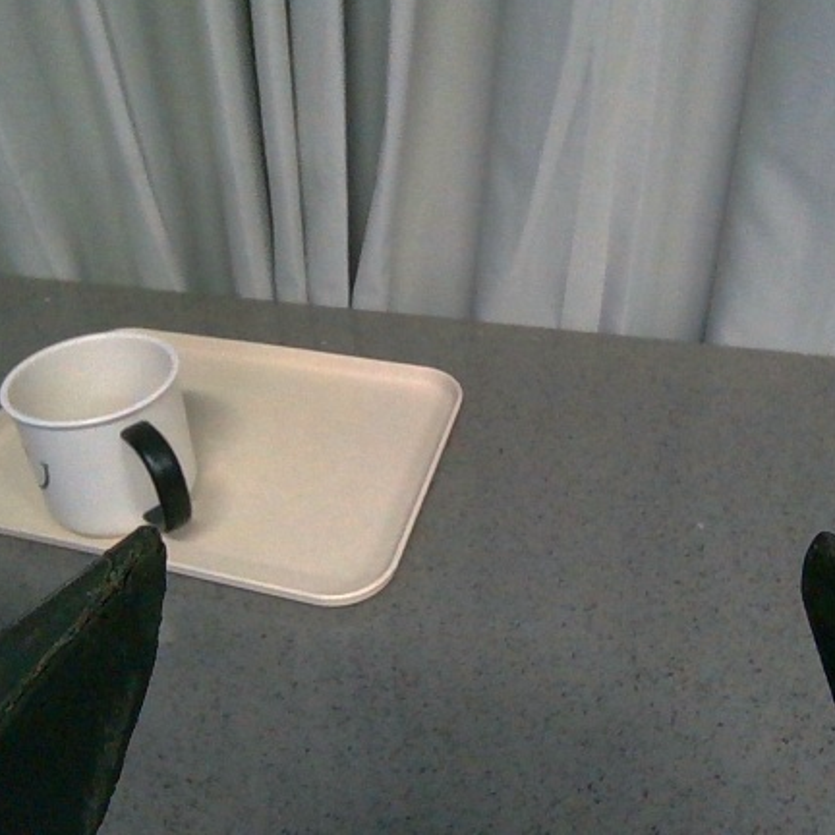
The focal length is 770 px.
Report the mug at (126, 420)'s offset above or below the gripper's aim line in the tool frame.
Move the gripper 14.6 centimeters down.

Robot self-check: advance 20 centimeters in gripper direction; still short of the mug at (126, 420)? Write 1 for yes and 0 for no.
1

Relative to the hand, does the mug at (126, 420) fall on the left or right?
Going by the photo, left.

